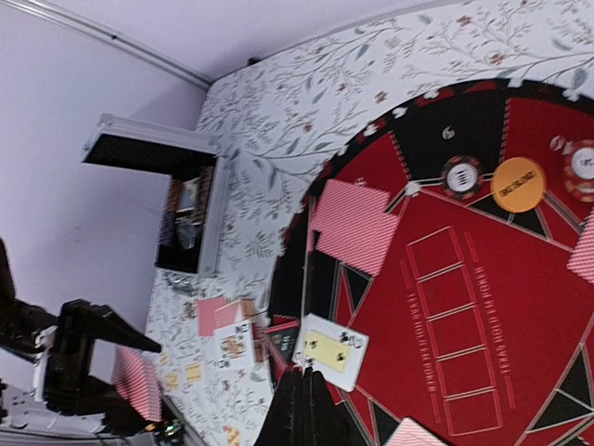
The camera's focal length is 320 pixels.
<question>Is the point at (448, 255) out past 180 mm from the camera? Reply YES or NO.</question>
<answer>YES.</answer>
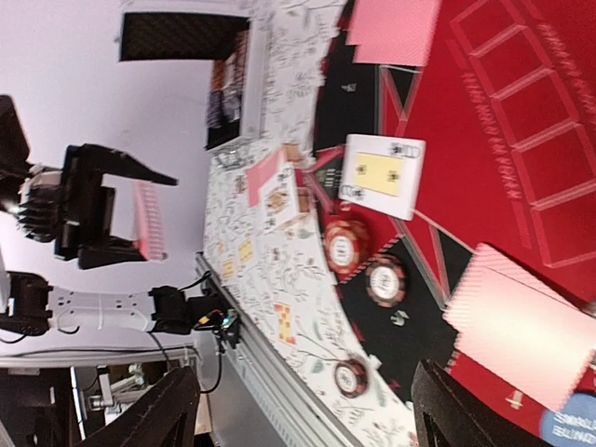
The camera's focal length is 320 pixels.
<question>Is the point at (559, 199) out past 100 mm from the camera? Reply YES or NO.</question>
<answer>YES.</answer>
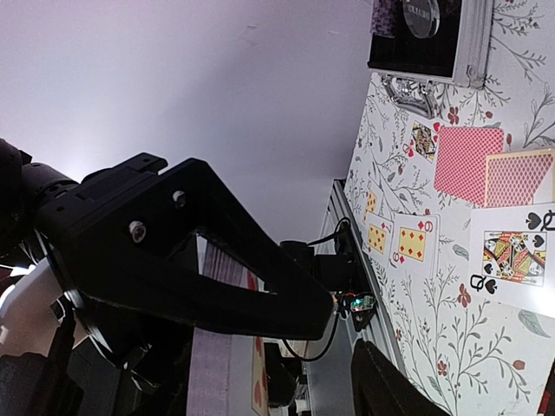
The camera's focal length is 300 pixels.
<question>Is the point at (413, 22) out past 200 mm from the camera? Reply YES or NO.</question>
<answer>YES.</answer>
